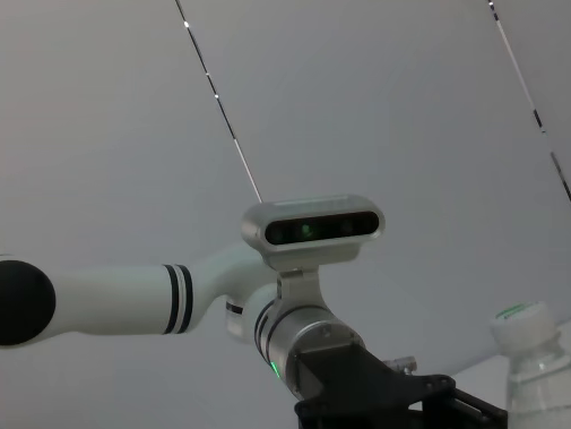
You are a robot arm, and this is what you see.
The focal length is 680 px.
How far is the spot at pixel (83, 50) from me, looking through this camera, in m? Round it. Around 0.88 meters.
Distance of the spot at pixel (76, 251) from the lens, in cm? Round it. Around 86 centimeters.
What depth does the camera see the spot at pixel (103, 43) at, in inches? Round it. Around 35 inches.
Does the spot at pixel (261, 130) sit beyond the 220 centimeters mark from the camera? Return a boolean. False
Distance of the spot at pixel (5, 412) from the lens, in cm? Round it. Around 84 centimeters.
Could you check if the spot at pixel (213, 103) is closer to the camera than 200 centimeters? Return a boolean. True
